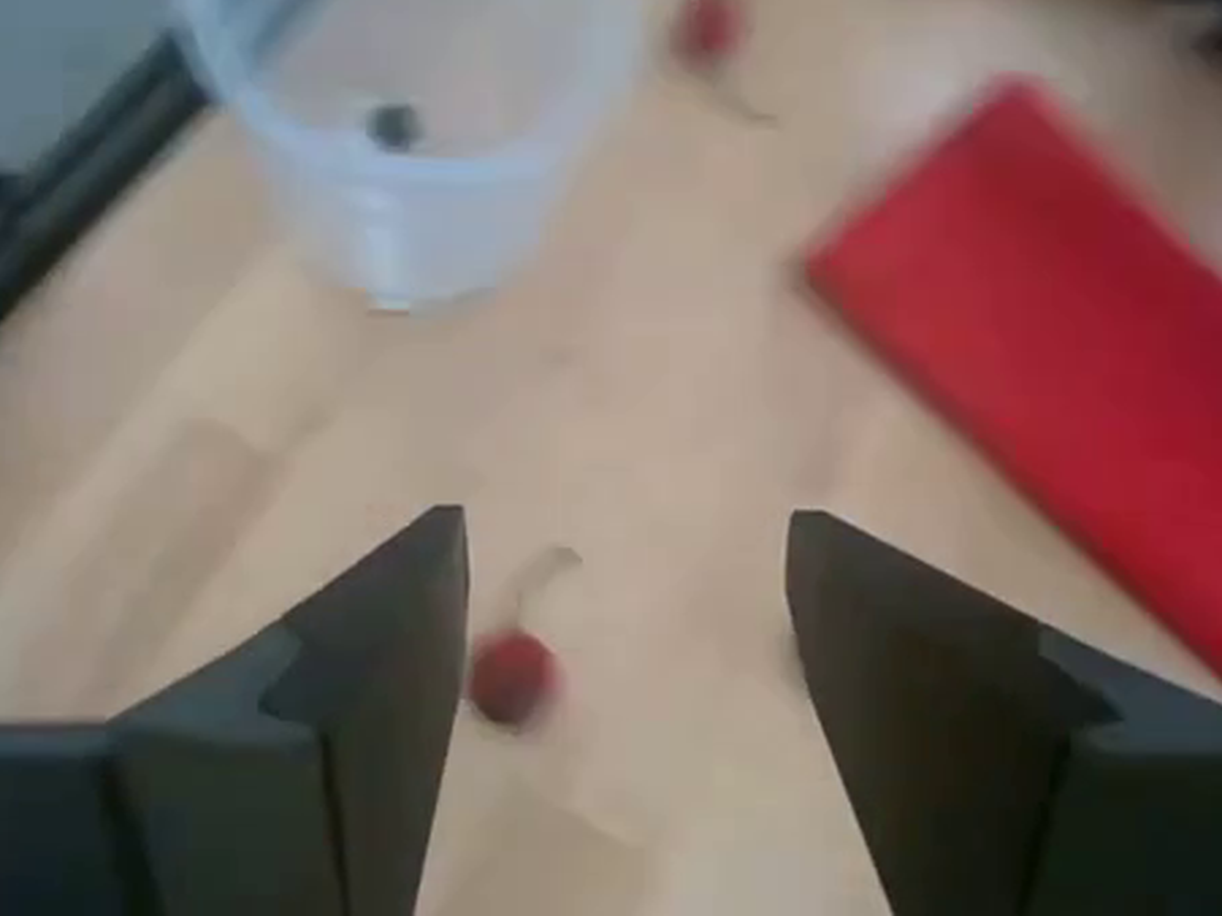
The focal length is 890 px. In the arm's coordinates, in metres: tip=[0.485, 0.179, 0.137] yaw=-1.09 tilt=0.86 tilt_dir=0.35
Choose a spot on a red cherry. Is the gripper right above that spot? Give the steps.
Red cherry: at (513, 681)
Going straight down, the gripper lands at: (499, 751)
Error right in the image ≈ 0.002 m
Error up in the image ≈ 0.015 m
Image right, in the arm's axes = (cos(yaw), sin(yaw)) = (cos(-1.09), sin(-1.09)) = (0.462, -0.887)
Image up, in the arm's axes = (-sin(yaw), cos(yaw)) = (0.887, 0.462)
Move = error right × image right + error up × image up = 0.002 × (0.462, -0.887) + 0.015 × (0.887, 0.462) = (0.014, 0.005) m
Goal = tip + move = (0.485, 0.179) + (0.014, 0.005) = (0.499, 0.184) m
Length of the move = √(0.014² + 0.005²) = 0.015 m
Lined up (within 0.02 m)? 0.015 < 0.02, so yes
